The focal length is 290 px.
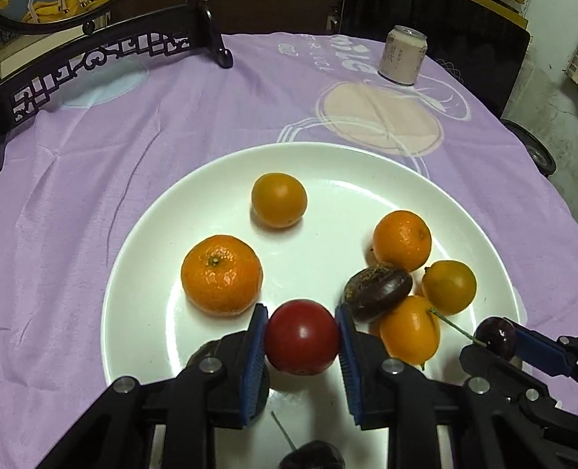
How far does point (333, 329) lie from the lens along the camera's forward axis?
0.106 m

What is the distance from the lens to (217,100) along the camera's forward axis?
309 millimetres

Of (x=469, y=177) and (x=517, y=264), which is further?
(x=469, y=177)

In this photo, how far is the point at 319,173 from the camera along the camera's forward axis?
0.219 metres

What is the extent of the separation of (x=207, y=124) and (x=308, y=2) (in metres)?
0.917

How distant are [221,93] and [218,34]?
135 millimetres

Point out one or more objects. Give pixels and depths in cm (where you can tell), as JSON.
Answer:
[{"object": "drink can", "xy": [404, 55], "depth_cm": 34.9}, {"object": "dark passion fruit", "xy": [376, 287], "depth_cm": 14.5}, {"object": "purple cloth", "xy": [42, 203]}, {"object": "loose cherry", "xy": [311, 467], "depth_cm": 9.8}, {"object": "red tomato", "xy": [301, 342], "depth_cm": 10.0}, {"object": "white plate", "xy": [150, 240], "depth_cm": 16.2}]

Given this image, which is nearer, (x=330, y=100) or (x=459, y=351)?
(x=459, y=351)

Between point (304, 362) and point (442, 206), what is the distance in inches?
6.55

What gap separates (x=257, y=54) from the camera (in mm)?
397

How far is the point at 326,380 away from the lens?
0.147 metres

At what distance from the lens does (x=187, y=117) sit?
0.927ft

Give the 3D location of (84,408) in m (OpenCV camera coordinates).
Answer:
(-0.126, 0.105, 0.119)

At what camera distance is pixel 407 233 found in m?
0.165

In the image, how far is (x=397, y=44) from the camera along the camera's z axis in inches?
13.53

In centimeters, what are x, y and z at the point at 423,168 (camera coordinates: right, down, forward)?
(13.6, -6.8, 26.7)

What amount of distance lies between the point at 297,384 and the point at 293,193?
11.5 cm
